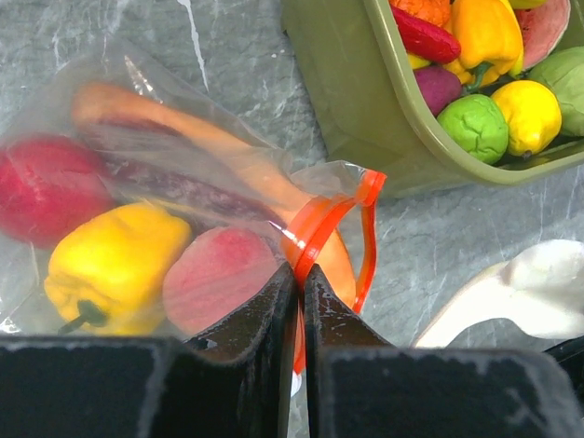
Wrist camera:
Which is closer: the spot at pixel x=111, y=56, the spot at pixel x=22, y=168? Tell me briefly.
The spot at pixel x=22, y=168 is in front.
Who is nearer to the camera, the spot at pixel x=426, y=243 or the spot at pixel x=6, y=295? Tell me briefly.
The spot at pixel x=6, y=295 is closer to the camera.
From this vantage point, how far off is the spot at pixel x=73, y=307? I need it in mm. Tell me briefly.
Close to 246 mm.
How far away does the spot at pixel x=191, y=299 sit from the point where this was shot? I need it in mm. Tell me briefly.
The spot at pixel x=191, y=299 sits about 239 mm away.
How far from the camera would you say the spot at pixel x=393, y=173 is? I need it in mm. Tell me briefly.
I'd say 294 mm.
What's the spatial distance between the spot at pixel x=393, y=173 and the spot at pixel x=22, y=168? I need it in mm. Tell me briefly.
Best guess: 240 mm.
